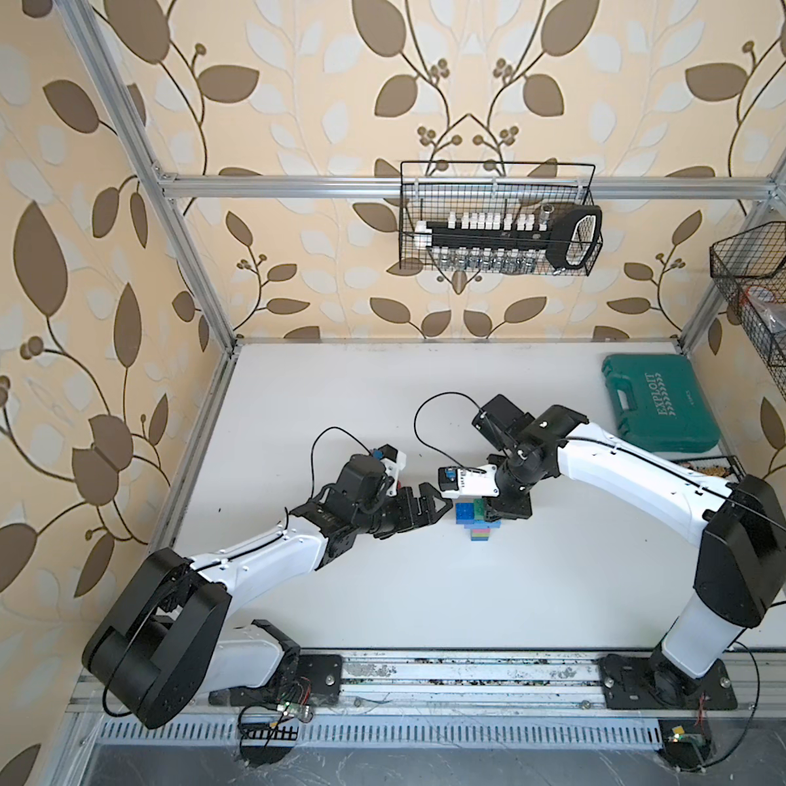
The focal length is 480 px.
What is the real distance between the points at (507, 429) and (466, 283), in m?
0.554
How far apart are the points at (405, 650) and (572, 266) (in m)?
0.733
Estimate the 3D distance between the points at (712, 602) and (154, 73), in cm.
110.3
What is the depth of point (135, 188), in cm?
90.9
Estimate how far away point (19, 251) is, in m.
0.642
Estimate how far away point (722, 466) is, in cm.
97.5
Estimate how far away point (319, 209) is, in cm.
99.2
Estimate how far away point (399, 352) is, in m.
1.218
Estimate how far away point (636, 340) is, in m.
1.235
